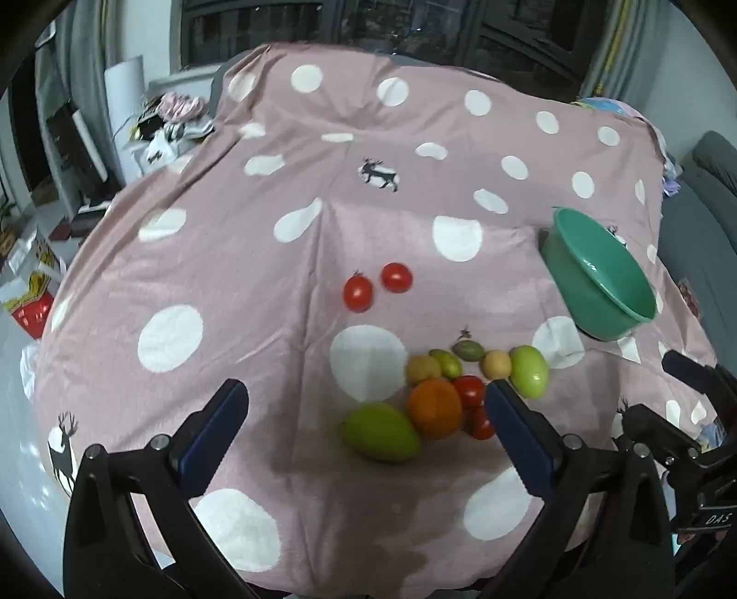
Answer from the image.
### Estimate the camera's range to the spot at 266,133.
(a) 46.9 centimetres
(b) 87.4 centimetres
a

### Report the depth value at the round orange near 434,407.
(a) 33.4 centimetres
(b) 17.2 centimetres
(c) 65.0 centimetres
b

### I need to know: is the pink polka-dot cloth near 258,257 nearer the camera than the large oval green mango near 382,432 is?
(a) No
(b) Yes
a

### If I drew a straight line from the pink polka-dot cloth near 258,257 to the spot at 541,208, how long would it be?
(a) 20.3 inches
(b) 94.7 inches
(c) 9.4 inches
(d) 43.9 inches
a

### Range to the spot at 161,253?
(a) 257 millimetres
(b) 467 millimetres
a

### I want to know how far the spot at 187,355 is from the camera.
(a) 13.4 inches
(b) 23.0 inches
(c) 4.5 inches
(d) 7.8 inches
d

